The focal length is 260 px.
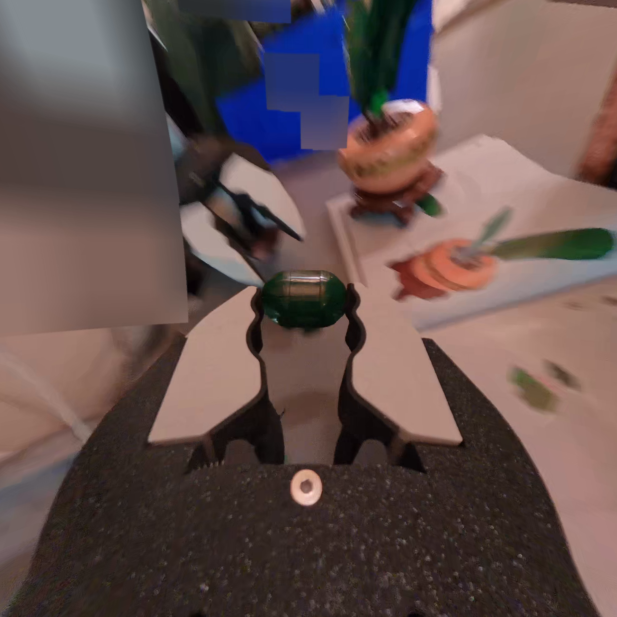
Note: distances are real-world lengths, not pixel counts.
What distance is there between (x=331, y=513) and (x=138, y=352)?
0.979 ft

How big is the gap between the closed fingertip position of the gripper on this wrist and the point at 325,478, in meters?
0.102

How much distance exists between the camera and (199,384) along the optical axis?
0.074 meters

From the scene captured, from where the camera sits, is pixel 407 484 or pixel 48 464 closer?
pixel 407 484

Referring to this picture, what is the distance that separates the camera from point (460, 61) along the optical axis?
389 mm

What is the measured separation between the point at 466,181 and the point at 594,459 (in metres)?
0.228

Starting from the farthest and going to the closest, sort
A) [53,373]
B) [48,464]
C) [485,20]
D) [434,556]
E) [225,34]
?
[225,34]
[485,20]
[53,373]
[48,464]
[434,556]

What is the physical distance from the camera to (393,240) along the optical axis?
23.8 cm

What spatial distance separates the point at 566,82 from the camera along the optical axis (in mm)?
267

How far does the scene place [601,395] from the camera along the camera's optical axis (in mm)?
125

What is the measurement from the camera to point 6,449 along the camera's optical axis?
7.00 inches

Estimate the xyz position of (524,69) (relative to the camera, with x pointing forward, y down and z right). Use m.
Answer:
(0.312, -0.289, 0.260)

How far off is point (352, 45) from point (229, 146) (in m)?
0.125

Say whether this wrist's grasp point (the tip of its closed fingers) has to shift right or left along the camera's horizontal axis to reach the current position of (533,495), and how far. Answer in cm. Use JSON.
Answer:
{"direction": "right", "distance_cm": 4.7}

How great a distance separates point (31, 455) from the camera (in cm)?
18.6

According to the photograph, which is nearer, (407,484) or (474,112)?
(407,484)

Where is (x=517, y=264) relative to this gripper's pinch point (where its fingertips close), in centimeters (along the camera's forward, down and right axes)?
(2.0, -1.8, 13.4)

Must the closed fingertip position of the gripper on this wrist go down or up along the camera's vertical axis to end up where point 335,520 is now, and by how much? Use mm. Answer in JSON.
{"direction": "down", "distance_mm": 47}

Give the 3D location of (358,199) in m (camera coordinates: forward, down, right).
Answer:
(0.253, -0.107, 0.049)

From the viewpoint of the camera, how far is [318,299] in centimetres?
13.4

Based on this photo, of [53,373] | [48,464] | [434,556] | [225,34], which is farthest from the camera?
[225,34]

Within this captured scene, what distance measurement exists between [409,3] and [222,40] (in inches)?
35.75

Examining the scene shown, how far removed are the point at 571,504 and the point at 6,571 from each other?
337 mm

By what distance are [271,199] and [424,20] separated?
271mm

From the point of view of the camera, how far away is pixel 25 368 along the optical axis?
0.665ft

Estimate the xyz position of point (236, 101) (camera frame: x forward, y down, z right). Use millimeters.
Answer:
(352, -281, -98)

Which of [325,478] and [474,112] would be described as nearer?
[325,478]
